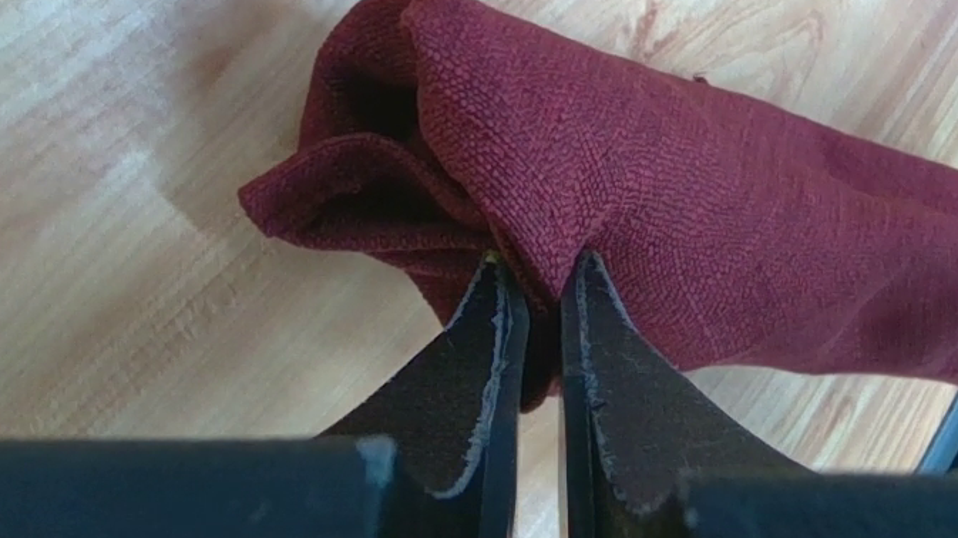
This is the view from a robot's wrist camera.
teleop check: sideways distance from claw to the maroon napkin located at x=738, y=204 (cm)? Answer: right 3.3 cm
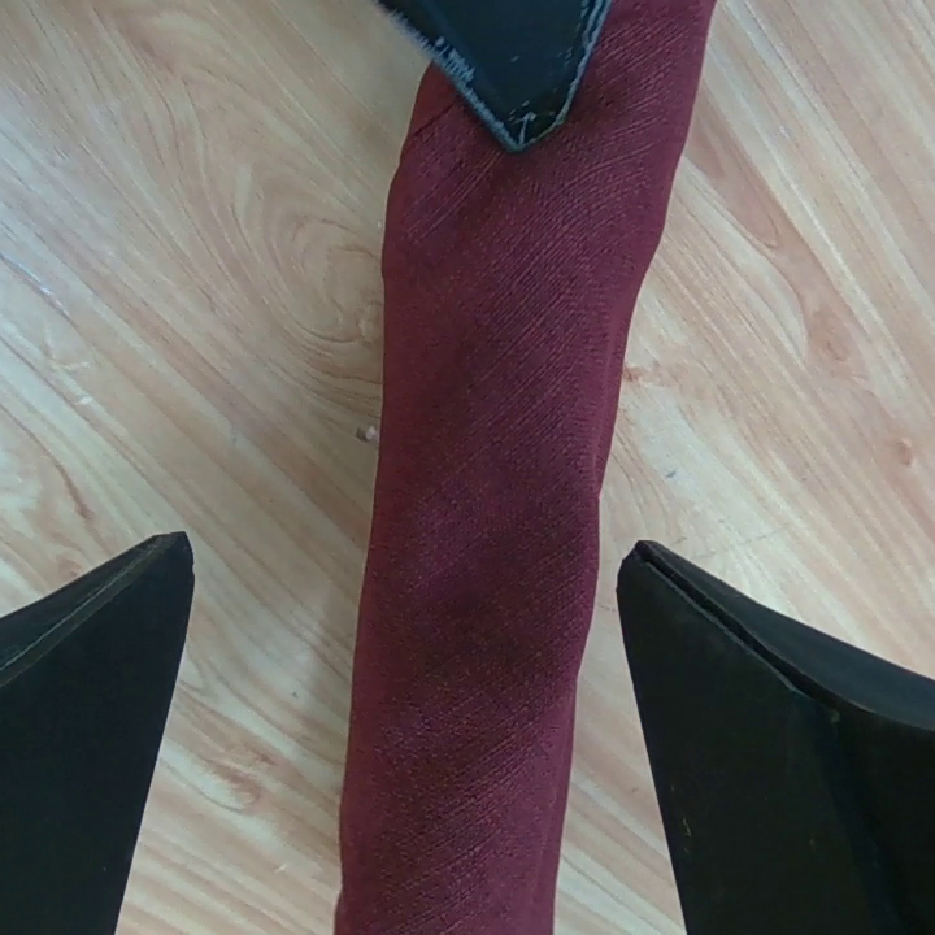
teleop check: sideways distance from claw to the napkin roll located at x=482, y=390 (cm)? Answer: right 1.6 cm
